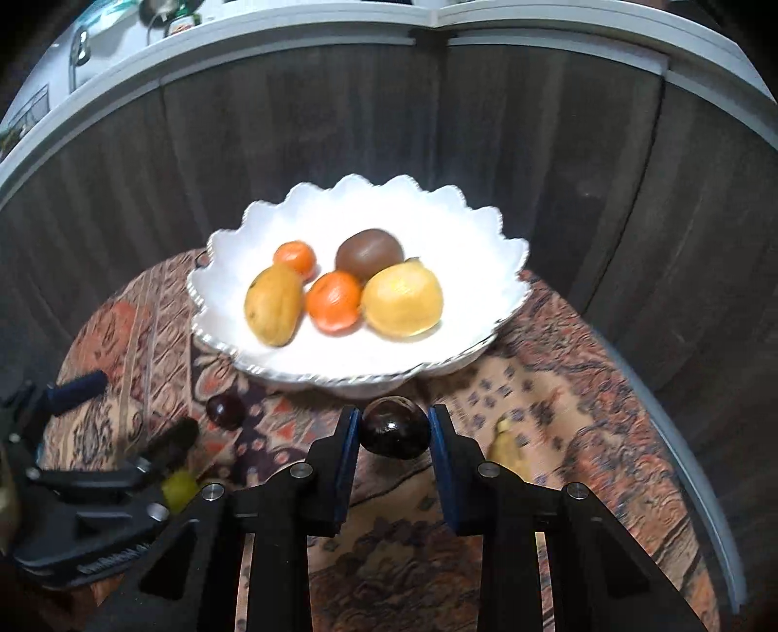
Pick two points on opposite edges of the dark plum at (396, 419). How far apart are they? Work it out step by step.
Actual span ≈ 2.4 cm
Edges: (390, 458), (400, 396)
Span in pixels = sqrt((400 - 390)^2 + (458 - 396)^2) = 63 px
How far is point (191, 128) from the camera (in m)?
0.283
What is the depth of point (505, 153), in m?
0.336
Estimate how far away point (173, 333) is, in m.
0.250
